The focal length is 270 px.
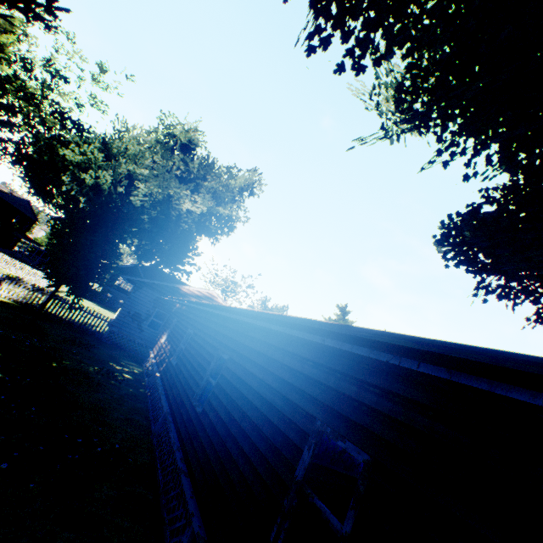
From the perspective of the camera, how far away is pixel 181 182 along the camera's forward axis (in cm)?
3725

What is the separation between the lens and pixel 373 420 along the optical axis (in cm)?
319

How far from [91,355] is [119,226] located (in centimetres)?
702

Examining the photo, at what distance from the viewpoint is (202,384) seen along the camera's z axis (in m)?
7.99

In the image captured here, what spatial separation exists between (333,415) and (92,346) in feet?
56.5

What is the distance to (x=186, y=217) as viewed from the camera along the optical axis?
32.0m

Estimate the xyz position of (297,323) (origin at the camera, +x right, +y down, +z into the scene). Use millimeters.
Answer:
(294, 592, 3082)

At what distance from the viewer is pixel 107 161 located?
3309cm

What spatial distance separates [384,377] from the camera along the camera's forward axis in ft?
11.1

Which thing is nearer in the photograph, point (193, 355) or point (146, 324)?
point (193, 355)

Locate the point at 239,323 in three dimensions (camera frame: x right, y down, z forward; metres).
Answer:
(-0.94, 1.53, 7.98)

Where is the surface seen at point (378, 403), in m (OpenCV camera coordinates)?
(1.28, 1.58, 3.25)

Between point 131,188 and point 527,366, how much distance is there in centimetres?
4092

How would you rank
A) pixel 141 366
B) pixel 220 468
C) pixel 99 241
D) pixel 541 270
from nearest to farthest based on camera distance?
pixel 220 468 → pixel 541 270 → pixel 99 241 → pixel 141 366

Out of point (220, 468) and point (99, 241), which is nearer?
point (220, 468)

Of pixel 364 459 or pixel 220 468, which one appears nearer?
pixel 364 459

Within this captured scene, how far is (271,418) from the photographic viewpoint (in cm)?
466

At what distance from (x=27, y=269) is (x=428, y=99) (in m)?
36.8

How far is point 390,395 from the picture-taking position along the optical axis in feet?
10.4

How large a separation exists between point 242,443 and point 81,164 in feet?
118

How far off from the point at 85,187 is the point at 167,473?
31.9m

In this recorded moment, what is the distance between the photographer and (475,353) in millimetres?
2520

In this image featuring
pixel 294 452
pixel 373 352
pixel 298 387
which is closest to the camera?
pixel 373 352
